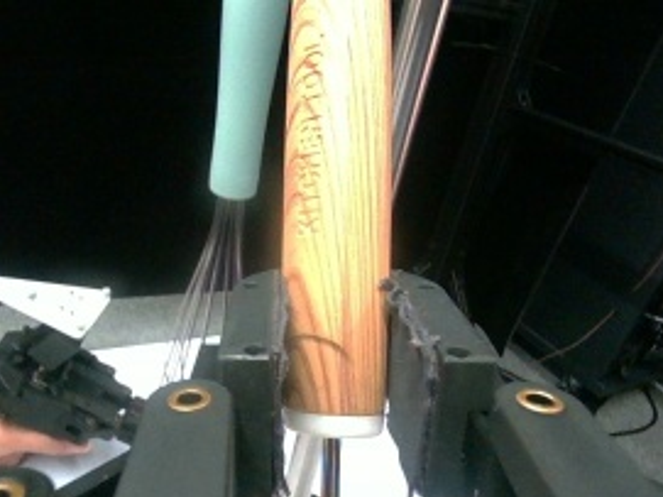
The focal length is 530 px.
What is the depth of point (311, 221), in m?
0.104
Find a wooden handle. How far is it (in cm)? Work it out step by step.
Position in the image: (341, 96)
Opposite edges: (283, 206), (389, 208)
Span in pixels = √((389 - 283)² + (208 - 206)²) = 106 px
Actual span ≈ 2.1 cm
Distance from the camera = focal length × actual span / span in pixels = 530 × 2.1 / 106 = 10.5 cm
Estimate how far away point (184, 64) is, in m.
1.121
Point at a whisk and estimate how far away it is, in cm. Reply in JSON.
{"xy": [240, 96], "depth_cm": 21.3}
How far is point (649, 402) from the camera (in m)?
1.674
